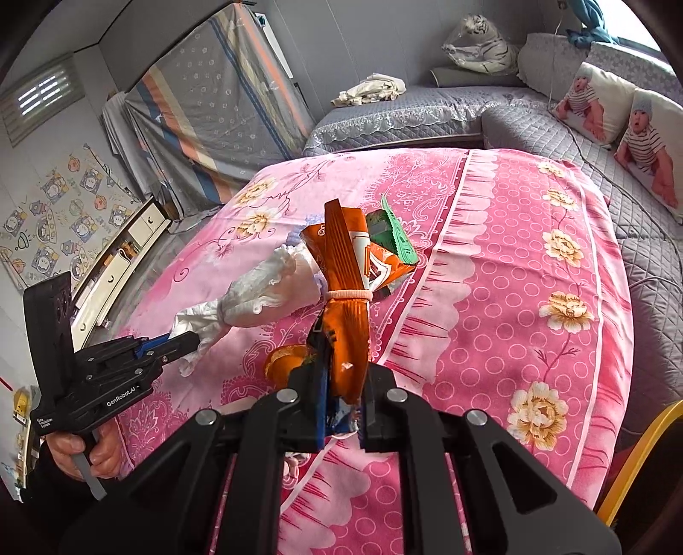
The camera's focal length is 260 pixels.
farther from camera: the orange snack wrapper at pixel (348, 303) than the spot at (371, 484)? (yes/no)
No
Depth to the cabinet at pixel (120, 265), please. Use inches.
77.5 inches
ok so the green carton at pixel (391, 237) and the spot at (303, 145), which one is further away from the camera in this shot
The spot at (303, 145)
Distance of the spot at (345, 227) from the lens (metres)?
0.114 metres
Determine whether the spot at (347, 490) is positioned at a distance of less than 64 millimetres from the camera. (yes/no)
No
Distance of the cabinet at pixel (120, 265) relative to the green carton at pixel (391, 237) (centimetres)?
288.7 centimetres
